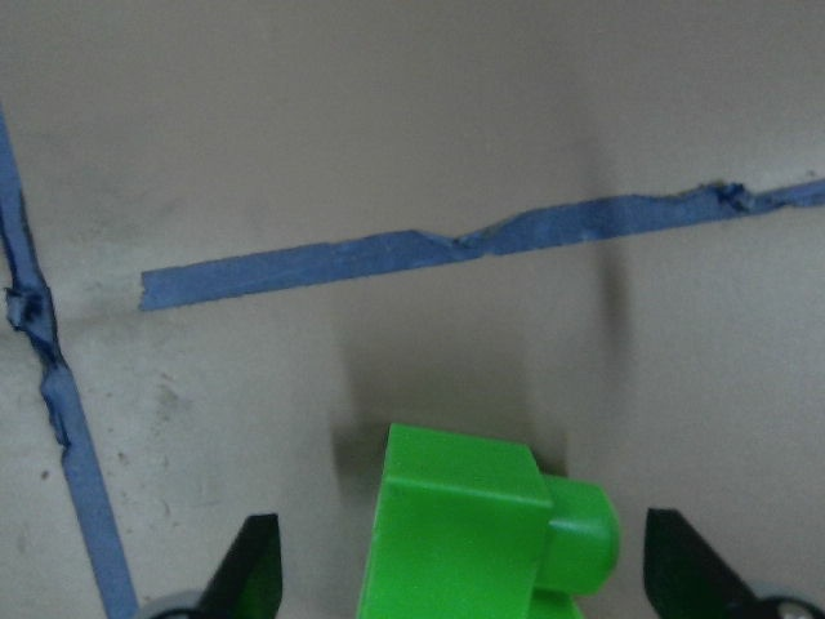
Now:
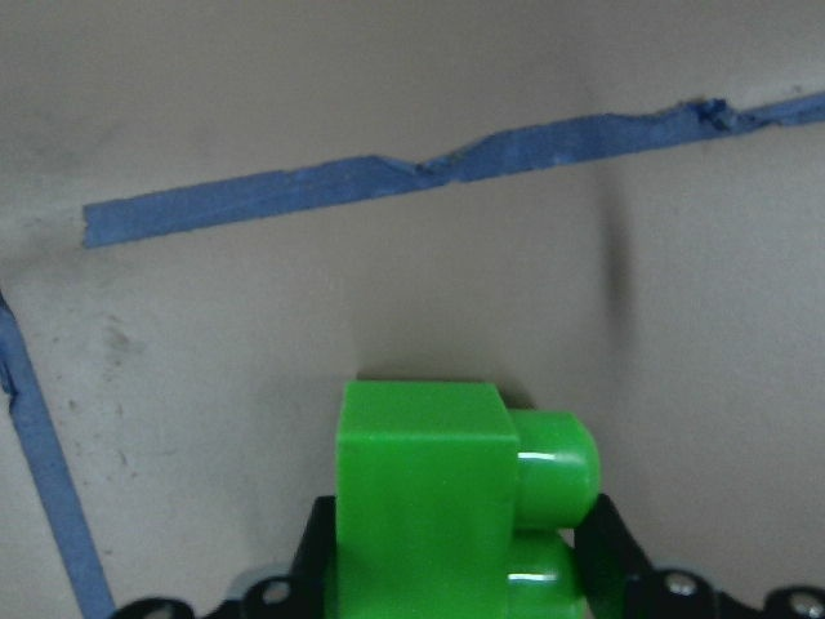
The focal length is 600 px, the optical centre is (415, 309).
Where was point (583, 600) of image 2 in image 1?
moved
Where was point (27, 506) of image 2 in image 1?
[73, 552]
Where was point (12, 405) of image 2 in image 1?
[64, 456]
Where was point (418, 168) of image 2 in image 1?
[454, 242]
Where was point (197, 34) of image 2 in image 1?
[254, 119]
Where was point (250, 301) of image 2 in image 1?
[293, 362]
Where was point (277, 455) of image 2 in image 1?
[313, 508]
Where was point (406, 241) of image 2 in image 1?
[442, 309]
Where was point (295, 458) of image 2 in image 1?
[331, 511]
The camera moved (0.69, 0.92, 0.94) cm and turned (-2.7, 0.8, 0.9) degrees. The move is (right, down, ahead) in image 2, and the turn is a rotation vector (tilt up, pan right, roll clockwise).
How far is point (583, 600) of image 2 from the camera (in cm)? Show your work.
Match in image 1: it moved, so can't triangulate
Estimated depth ~ 13.8 cm
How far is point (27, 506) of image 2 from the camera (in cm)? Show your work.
Match in image 1: (73, 552)
Lens distortion: small
With the camera's turn undone = (73, 552) rotated by (2.7, -0.8, -0.9) degrees = (72, 527)
Shift in x = 72 - 27 = 45 px
Pixels from centre = 72 - 415 = -343 px
Depth = (focal length * move right - pixels from centre * move ahead) / shift = (600 * 0.69 - (-343) * 0.94) / 45 = (414 - (-322.42)) / 45 = 736.42 / 45 = 16.4 cm
